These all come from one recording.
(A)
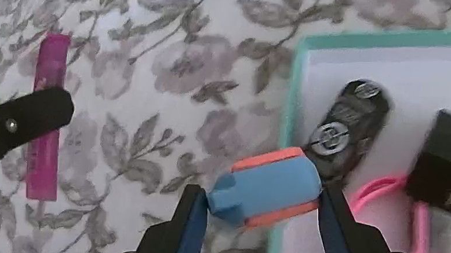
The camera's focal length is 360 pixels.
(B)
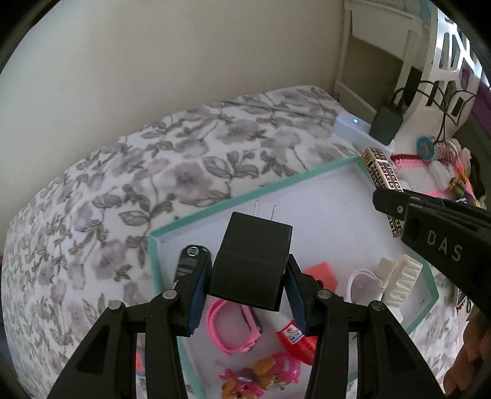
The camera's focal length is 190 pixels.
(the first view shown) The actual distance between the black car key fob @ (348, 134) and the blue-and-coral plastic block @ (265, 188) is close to 9.0 centimeters.
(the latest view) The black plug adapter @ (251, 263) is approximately 3.8 centimeters in width.
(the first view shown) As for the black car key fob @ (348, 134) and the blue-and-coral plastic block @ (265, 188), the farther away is the black car key fob.
